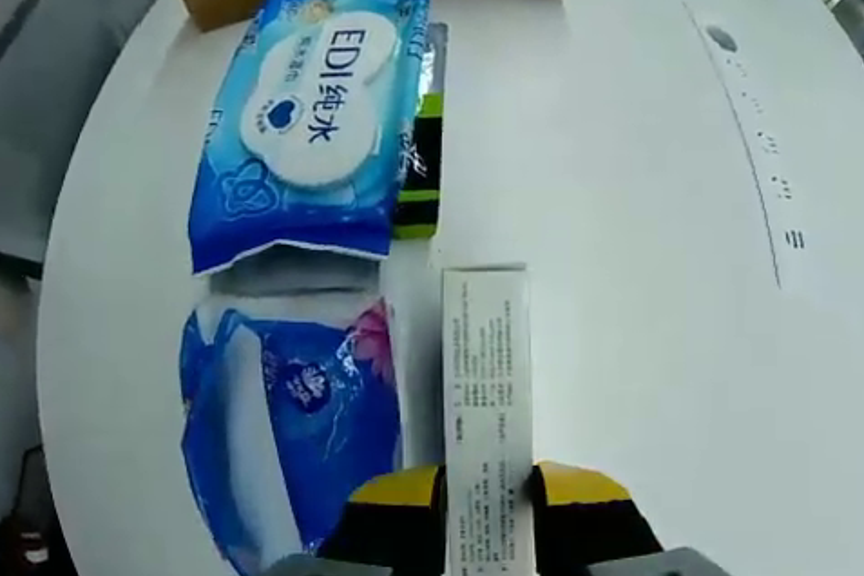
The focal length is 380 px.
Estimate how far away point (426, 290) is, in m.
0.179
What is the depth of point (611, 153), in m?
0.208
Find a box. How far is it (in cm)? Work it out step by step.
Location: (484, 297)
Edges: (446, 435), (531, 433)
Apparent size = √((531 - 446)² + (435 - 433)²) = 85 px
Real size ≈ 2.7 cm
Distance from the camera = focal length × real size / apparent size = 380 × 2.7 / 85 = 12.1 cm
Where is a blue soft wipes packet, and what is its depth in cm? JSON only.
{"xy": [308, 134], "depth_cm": 14.8}
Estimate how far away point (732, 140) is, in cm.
22.9
